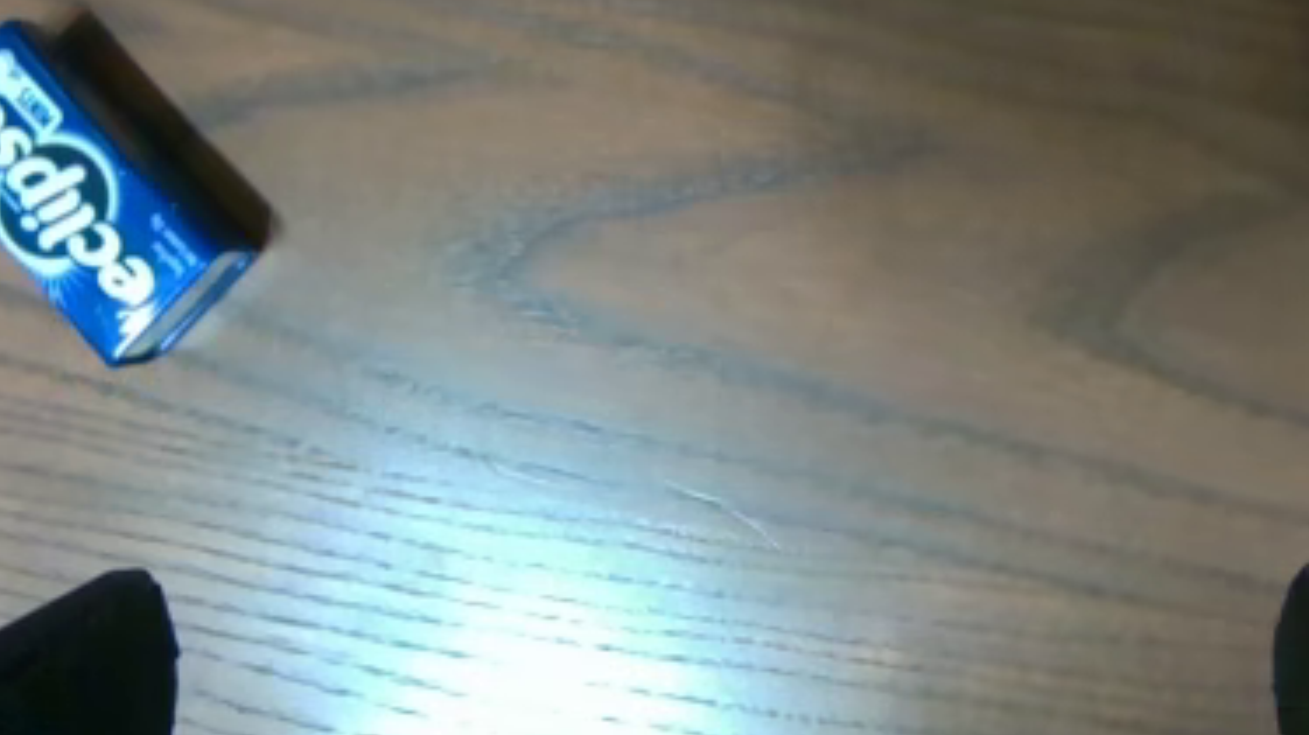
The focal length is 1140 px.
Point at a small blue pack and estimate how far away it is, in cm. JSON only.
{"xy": [134, 250], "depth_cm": 25.1}
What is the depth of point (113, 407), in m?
0.274
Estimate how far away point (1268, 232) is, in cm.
25.8
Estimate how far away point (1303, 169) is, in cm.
25.8
